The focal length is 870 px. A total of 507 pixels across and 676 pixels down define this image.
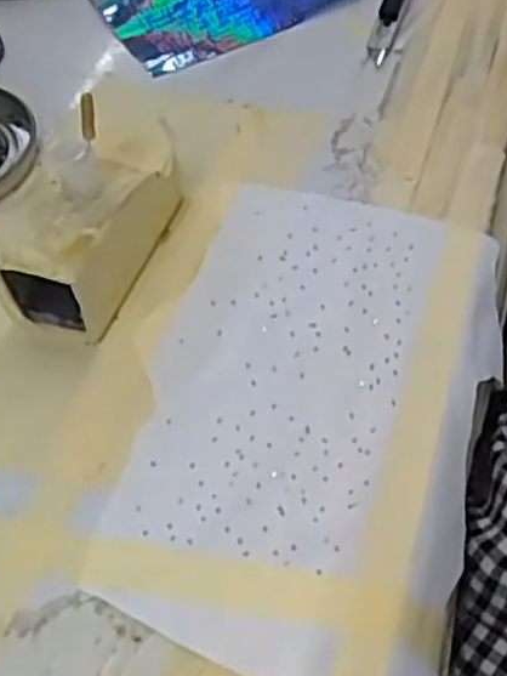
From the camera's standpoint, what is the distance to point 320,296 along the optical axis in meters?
0.316

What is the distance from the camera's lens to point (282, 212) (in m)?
0.345

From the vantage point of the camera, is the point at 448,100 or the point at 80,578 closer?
the point at 80,578

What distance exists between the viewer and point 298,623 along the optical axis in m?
0.237

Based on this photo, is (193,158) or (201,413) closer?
(201,413)

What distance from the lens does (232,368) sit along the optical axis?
302 millimetres

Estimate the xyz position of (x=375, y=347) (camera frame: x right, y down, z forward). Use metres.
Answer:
(0.042, 0.003, 0.298)

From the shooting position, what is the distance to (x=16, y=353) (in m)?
0.319

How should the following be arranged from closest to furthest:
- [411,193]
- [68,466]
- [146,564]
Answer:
[146,564] → [68,466] → [411,193]

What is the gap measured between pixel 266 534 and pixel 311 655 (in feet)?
0.134

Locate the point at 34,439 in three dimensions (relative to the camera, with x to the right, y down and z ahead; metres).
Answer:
(-0.070, 0.034, 0.295)

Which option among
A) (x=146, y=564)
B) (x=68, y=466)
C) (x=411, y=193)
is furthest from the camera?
(x=411, y=193)

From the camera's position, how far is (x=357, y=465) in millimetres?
269

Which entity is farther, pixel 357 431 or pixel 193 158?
pixel 193 158

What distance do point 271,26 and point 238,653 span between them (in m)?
0.305

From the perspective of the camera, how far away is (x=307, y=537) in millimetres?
256

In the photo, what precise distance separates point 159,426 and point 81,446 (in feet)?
0.083

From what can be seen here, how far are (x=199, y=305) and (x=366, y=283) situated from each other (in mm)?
61

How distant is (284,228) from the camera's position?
0.339 meters

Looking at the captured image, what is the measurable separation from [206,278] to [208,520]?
9.8cm

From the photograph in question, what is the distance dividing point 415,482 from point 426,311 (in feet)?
0.230

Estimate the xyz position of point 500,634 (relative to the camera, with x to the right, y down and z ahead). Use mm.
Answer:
(93, 112, 315)

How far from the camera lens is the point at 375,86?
15.43 inches
